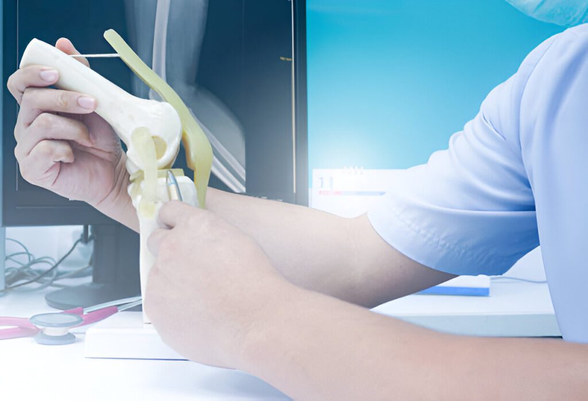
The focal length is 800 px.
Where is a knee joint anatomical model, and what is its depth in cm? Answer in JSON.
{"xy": [140, 130], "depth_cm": 66.5}
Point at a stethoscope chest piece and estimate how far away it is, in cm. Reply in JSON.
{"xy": [55, 327], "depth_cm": 76.8}
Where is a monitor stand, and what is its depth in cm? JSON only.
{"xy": [105, 270], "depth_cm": 103.7}
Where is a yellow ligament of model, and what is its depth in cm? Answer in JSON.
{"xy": [187, 119], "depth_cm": 69.1}
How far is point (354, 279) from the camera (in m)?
0.807
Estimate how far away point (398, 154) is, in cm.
129.0
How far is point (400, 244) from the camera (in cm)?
79.8
